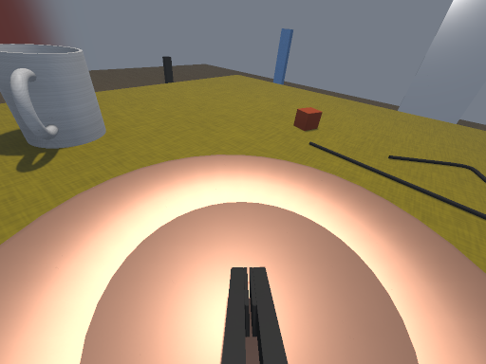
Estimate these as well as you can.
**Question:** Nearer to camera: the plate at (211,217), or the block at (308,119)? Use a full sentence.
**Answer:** Weighing the plate at (211,217) against the block at (308,119) for camera distance, the nearer is the plate.

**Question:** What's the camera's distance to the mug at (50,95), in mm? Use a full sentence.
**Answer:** The estimated depth of the mug at (50,95) from the camera is 200mm.

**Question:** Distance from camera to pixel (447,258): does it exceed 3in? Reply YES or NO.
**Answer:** YES

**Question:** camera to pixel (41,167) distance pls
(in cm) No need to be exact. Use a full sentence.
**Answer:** The distance between the lens and pixel (41,167) is 20cm.

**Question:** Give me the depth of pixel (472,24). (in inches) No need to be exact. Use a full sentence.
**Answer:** The distance between the lens and pixel (472,24) is 61in.

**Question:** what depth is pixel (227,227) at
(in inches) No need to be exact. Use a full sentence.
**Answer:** The distance between the lens and pixel (227,227) is 6in.

